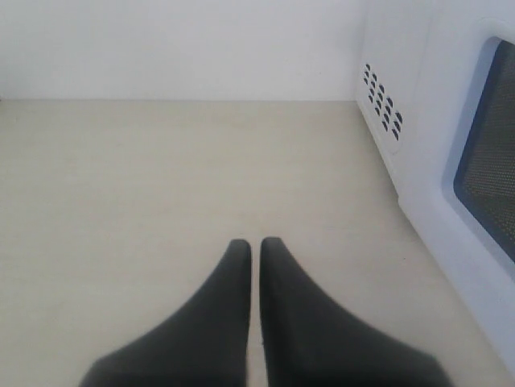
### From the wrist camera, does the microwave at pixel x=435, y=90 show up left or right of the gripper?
right

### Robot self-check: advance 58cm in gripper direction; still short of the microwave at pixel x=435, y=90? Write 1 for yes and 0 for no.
0

